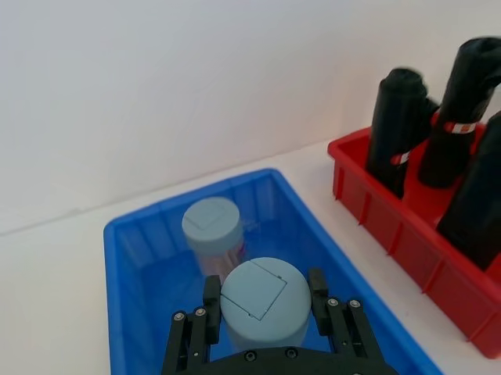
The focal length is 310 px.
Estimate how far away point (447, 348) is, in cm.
24.1
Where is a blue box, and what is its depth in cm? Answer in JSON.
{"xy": [153, 276], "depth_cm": 30.6}
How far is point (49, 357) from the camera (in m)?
0.264
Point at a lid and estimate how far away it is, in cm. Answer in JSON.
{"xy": [211, 224], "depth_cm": 24.6}
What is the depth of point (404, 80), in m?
0.243
